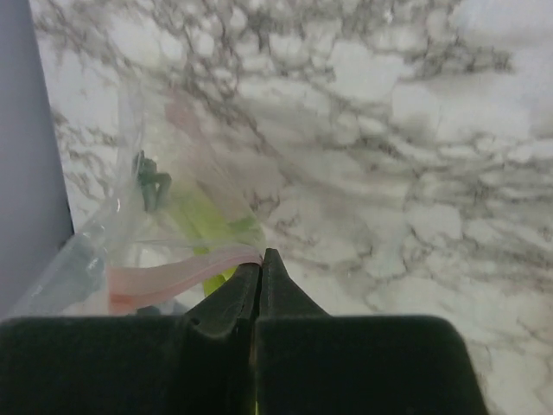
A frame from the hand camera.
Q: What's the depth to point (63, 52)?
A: Point (63, 52) lies at roughly 43.4cm from the camera.
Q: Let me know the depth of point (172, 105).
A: The depth of point (172, 105) is 37.3cm.
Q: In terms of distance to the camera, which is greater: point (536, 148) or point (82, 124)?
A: Looking at point (536, 148) and point (82, 124), the one further back is point (82, 124).
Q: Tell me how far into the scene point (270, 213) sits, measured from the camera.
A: The depth of point (270, 213) is 35.8cm.
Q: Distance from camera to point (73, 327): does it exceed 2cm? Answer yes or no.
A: Yes.
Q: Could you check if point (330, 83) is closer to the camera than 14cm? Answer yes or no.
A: No.
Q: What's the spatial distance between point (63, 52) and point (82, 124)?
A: Between point (63, 52) and point (82, 124), the distance is 9.1cm.
